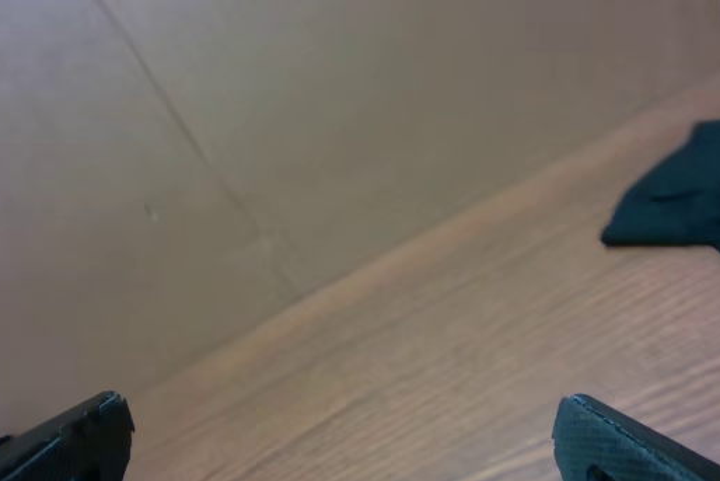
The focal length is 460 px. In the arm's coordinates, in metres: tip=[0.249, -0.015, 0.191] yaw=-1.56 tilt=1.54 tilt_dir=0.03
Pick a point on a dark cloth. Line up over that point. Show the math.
Dark cloth: pixel (712, 198)
Where the gripper would land: below the image
Error right in the image ≈ 0.235 m
Error up in the image ≈ 0.283 m
Image right, in the arm's axes = (cos(yaw), sin(yaw)) = (cos(-1.56), sin(-1.56)) = (0.011, -1.000)
Image up, in the arm's axes = (-sin(yaw), cos(yaw)) = (1.000, 0.011)
Move = error right × image right + error up × image up = 0.235 × (0.011, -1.000) + 0.283 × (1.000, 0.011) = (0.286, -0.232) m
Goal = tip + move = (0.249, -0.015) + (0.286, -0.232) = (0.535, -0.247) m
Distance to move = √(0.286² + (-0.232)²) = 0.368 m
Lined up before moving (within 0.02 m)? 0.368 ≥ 0.02, so no
